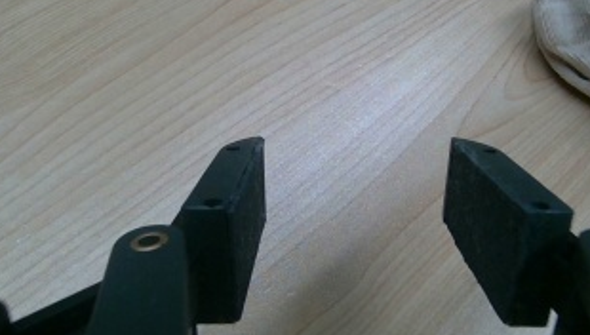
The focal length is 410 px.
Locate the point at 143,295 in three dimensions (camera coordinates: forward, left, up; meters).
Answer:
(0.058, 0.021, -0.018)

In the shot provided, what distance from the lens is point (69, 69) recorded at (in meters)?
0.18

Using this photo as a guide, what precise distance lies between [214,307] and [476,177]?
0.193 feet

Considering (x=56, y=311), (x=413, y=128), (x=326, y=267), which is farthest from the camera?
(x=413, y=128)

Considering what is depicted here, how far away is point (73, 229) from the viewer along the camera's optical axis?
147 mm

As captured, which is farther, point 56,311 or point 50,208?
point 50,208

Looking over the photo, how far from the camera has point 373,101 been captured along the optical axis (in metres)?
0.17

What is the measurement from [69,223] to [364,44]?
0.14 m

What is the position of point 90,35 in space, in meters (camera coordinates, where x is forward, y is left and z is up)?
(0.192, 0.095, 0.062)

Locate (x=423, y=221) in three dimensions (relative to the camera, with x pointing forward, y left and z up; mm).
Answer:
(141, -44, -19)

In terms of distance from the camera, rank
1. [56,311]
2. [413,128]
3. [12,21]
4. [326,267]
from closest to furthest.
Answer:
[56,311]
[326,267]
[413,128]
[12,21]

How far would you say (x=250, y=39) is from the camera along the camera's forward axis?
18.6 centimetres

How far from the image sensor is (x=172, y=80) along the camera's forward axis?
6.95 inches

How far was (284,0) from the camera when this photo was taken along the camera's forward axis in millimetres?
197

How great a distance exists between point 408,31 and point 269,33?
0.06 meters

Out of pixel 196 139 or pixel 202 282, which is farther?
pixel 196 139

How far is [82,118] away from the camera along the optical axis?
0.17m

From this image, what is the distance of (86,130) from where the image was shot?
0.547 feet

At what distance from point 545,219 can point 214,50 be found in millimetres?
153

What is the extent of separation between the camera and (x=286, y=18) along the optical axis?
0.19m

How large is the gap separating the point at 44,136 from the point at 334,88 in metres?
0.12

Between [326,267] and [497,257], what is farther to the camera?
[326,267]
